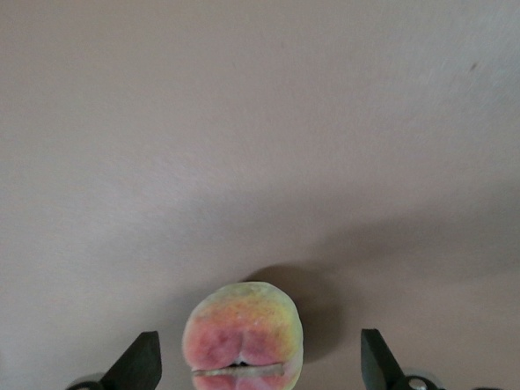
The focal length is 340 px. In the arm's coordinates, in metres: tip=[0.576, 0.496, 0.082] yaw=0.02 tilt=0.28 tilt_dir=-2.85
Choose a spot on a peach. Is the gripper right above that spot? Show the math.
Peach: pixel (242, 347)
Where the gripper would land: (297, 277)
Gap right in the image ~ -0.019 m
Gap up in the image ~ -0.022 m
Image right, in the arm's axes = (cos(yaw), sin(yaw)) = (cos(0.02), sin(0.02)) = (1.000, 0.020)
Image up, in the arm's axes = (-sin(yaw), cos(yaw)) = (-0.020, 1.000)
Move = gap right * image right + gap up * image up = -0.019 * (1.000, 0.020) + (-0.022) * (-0.020, 1.000) = (-0.019, -0.022) m
New position = tip + move = (0.576, 0.496) + (-0.019, -0.022) = (0.557, 0.474) m
Length of the move = sqrt((-0.019)**2 + (-0.022)**2) = 0.029 m
Lined up (within 0.02 m)? 0.029 >= 0.02, so no
